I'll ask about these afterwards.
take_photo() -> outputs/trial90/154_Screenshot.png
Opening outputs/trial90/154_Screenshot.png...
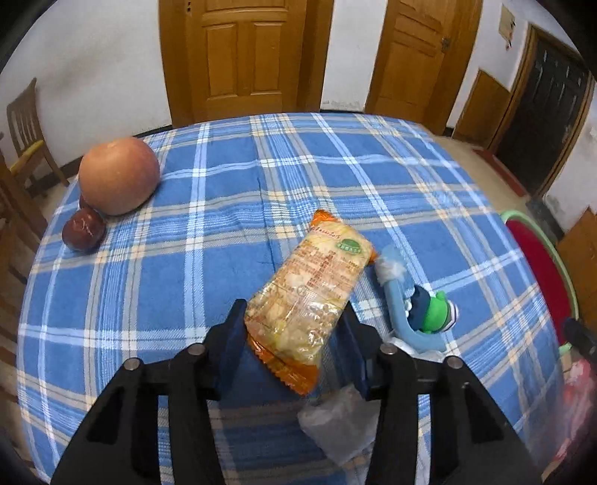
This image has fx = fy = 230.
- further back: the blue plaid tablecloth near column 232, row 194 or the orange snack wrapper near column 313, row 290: the blue plaid tablecloth
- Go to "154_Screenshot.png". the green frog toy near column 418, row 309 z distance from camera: 11.2 centimeters
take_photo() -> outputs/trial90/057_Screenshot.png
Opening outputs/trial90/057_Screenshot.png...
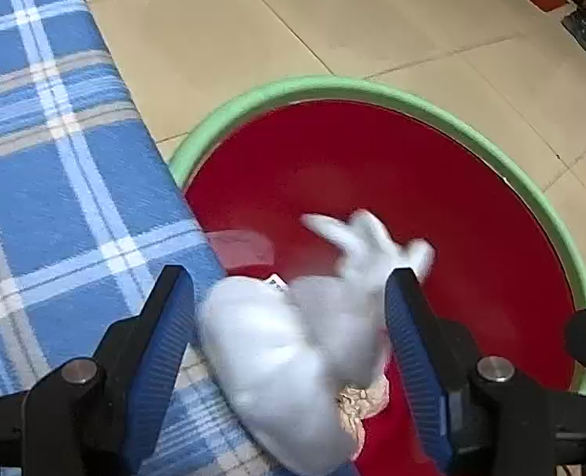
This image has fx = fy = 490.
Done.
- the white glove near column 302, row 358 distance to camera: 14.4 centimeters
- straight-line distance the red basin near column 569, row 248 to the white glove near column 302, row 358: 19.6 centimeters
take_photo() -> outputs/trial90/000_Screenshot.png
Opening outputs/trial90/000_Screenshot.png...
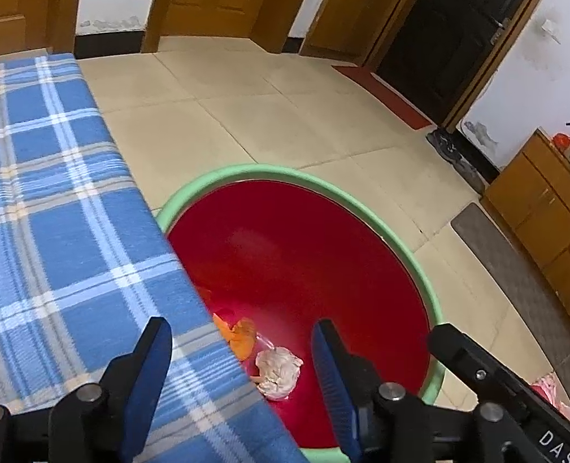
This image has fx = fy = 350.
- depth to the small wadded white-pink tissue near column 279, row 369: 40.3 centimeters
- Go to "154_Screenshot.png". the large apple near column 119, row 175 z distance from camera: 12.9 centimeters
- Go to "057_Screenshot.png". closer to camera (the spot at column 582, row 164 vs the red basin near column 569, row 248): the red basin near column 569, row 248
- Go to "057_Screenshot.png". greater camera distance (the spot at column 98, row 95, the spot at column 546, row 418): the spot at column 98, row 95
